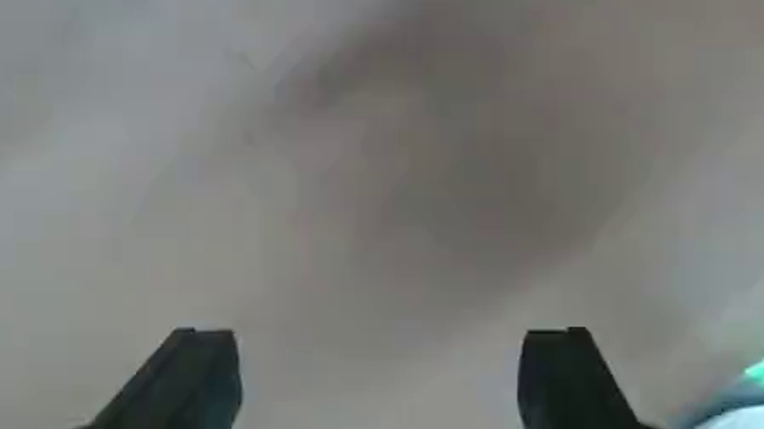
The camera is 412 millimetres above the table.
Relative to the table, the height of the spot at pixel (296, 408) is 0 millimetres.
